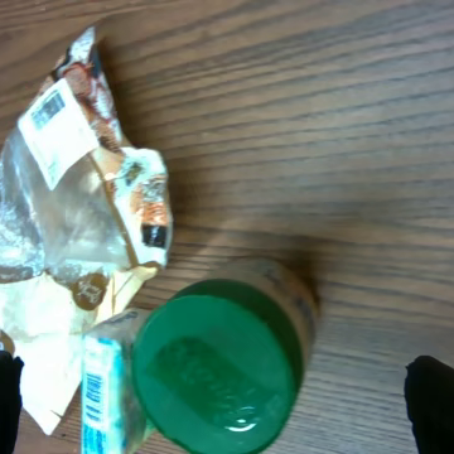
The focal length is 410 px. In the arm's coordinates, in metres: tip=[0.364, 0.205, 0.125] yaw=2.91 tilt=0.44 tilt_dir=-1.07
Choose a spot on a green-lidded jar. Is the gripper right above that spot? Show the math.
Green-lidded jar: at (222, 344)
Going straight down, the gripper lands at: (277, 295)
Offset right in the image: about -0.017 m
Offset up in the image: about -0.015 m
Image right, in the arm's axes = (cos(yaw), sin(yaw)) = (cos(2.91), sin(2.91)) = (-0.973, 0.230)
Image up, in the arm's axes = (-sin(yaw), cos(yaw)) = (-0.230, -0.973)
Move = offset right * image right + offset up * image up = -0.017 * (-0.973, 0.230) + (-0.015) * (-0.230, -0.973) = (0.020, 0.011) m
Target = tip + move = (0.364, 0.205) + (0.020, 0.011) = (0.384, 0.216) m
Length of the move = sqrt(0.020^2 + 0.011^2) = 0.023 m
Lined up (within 0.02 m)? 0.023 >= 0.02, so no
